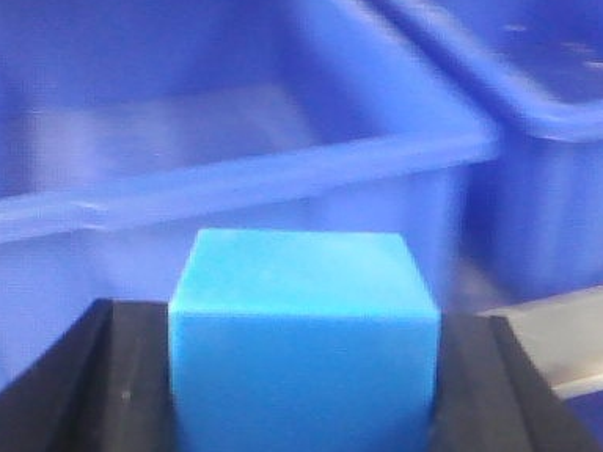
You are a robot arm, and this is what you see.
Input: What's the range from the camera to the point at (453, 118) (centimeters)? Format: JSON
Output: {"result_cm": 48.2}
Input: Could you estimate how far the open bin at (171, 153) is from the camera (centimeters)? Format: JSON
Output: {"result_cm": 74.6}
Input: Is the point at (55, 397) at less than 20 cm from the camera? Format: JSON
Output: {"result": true}
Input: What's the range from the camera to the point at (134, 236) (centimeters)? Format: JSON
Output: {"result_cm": 40.0}
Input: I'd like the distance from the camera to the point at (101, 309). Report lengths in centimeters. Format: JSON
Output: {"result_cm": 11.2}
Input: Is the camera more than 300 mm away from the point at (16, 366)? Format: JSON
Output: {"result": true}
